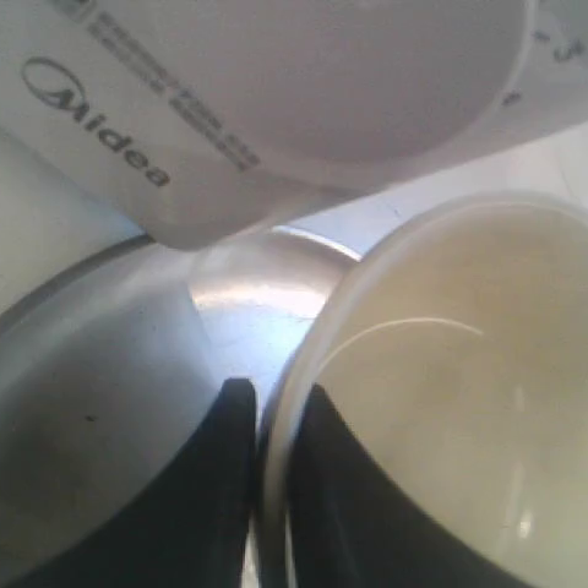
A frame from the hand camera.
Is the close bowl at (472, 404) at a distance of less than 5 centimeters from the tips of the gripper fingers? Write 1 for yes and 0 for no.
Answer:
0
